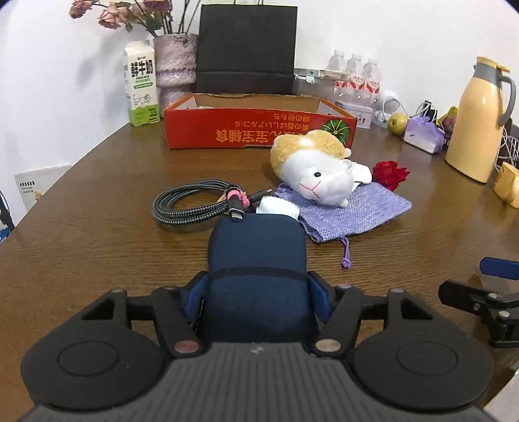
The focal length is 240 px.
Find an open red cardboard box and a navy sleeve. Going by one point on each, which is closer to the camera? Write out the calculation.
Open red cardboard box: at (252, 125), depth: about 37.2 cm
Navy sleeve: at (256, 259), depth: about 14.2 cm
Comparison: 14.2 < 37.2
Answer: navy sleeve
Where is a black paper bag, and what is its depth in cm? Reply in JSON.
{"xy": [246, 48], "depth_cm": 51.0}
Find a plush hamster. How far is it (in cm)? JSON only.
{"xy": [311, 168], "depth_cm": 23.6}
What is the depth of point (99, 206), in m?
0.246
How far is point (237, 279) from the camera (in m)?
0.130
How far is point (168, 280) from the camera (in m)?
0.171
